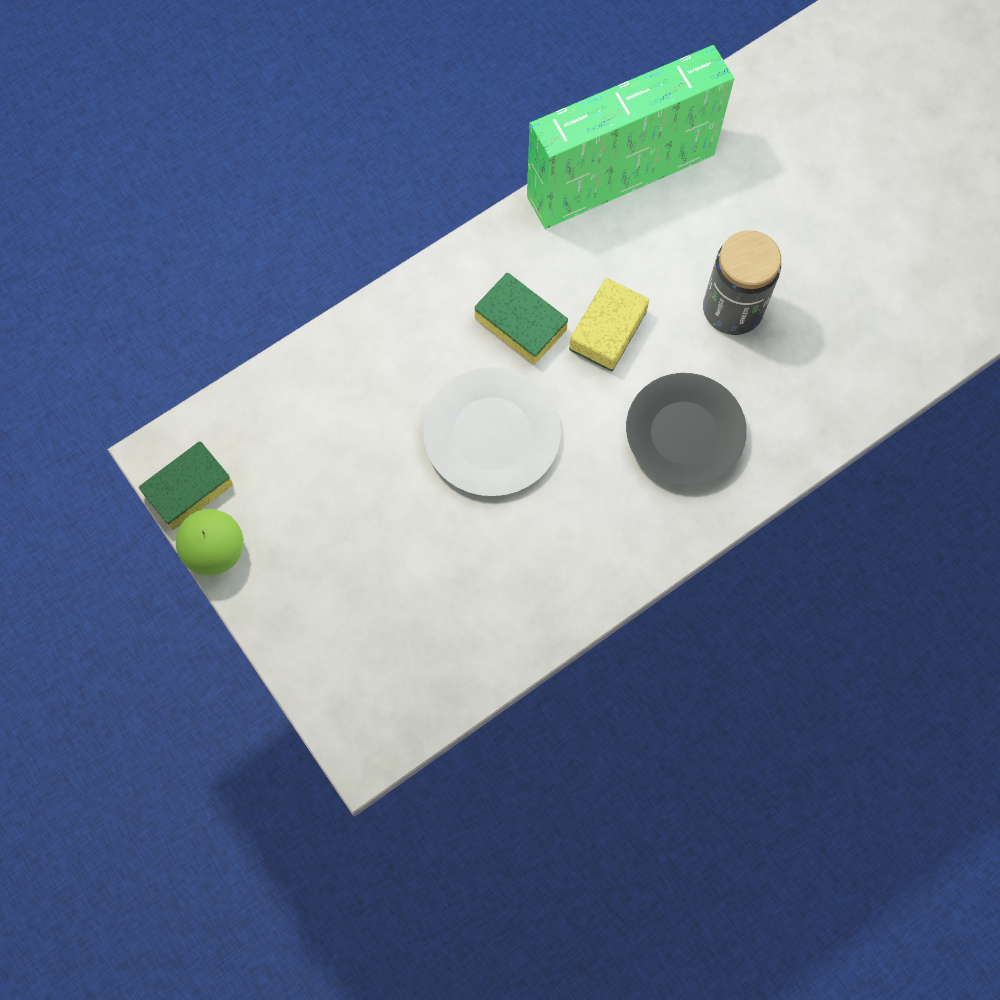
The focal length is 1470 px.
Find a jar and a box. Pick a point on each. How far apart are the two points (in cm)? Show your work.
Jar: at (742, 282), depth: about 181.6 cm
Box: at (627, 136), depth: about 187.2 cm
Gap in the image plane: about 23.8 cm
Depth gap = 187.2 - 181.6 = 5.6 cm
Straight-line distance = sqrt(gap in the image plane^2 + depth gap^2) = sqrt(23.8^2 + 5.6^2) = 24.4 cm
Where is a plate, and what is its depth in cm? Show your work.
Location: (686, 429)
Opposite edges: (626, 429), (746, 429)
Size in the image = 746 - 626 = 120 px
Actual size: about 15.5 cm
Distance = focal length * actual size / size in the image = 1470 * 15.5 / 120 = 189.9 cm
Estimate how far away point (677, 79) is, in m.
1.863
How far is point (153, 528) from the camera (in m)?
2.772
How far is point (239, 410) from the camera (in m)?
1.920
